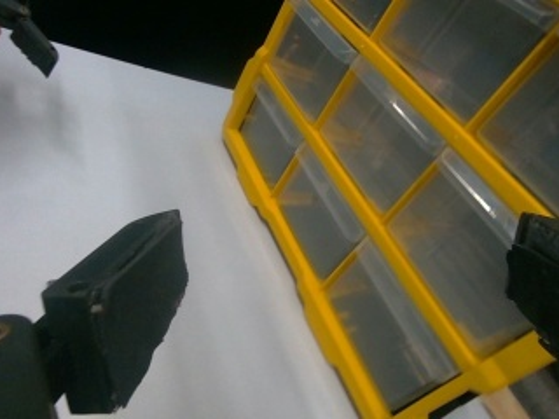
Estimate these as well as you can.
What's the distance to pixel column 524, row 157 from the camera position?
a. 0.584 m
b. 0.357 m
c. 0.134 m
d. 0.218 m
=> d
Report the point-to-point distance between pixel column 283, row 27 and pixel column 418, row 292.
a. 0.304 m
b. 0.158 m
=> a
Quick sanity check: pixel column 123, row 391 more than 0.1 m out from the camera?
a. Yes
b. No
=> b
How far is pixel column 524, row 157 away from pixel column 472, row 231?
a. 0.035 m
b. 0.056 m
=> b
